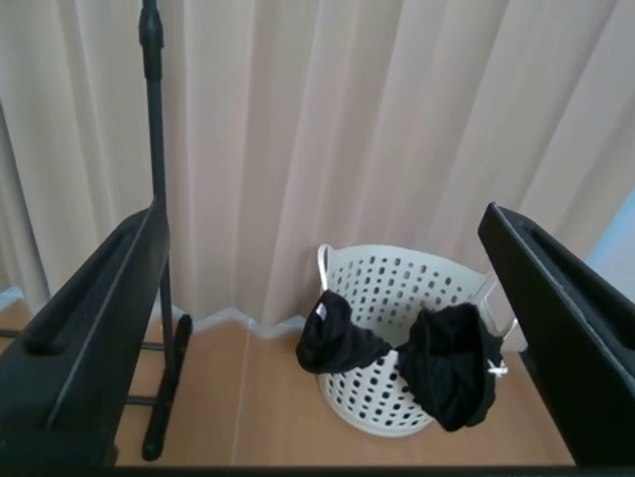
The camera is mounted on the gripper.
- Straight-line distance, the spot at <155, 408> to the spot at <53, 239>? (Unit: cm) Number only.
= 49.1
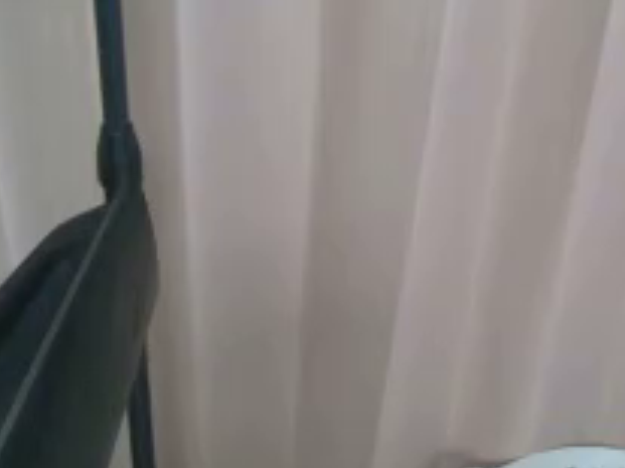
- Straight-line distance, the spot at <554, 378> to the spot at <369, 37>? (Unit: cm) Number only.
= 47.0
